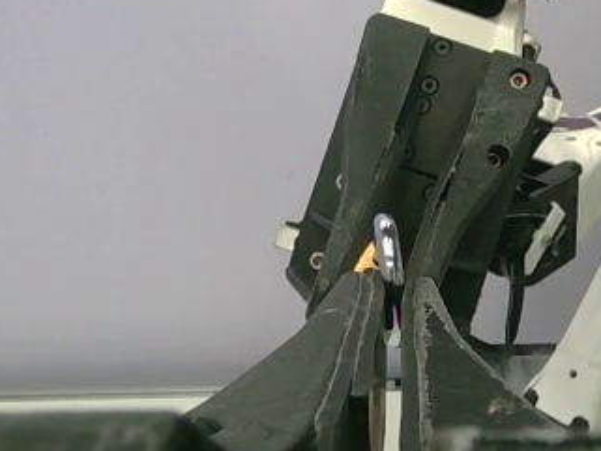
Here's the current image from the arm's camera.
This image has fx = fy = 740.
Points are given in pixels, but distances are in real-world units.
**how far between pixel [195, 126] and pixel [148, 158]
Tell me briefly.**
Best guess: 2.5 inches.

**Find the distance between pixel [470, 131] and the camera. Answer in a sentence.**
It's 9.5 inches away.

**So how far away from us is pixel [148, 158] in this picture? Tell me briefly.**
Maybe 31.1 inches.

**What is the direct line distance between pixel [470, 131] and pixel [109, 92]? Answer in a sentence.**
They're about 22.9 inches apart.

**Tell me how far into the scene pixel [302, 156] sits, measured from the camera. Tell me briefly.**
30.4 inches.

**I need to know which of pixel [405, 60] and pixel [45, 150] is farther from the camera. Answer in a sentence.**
Pixel [45, 150] is deeper.

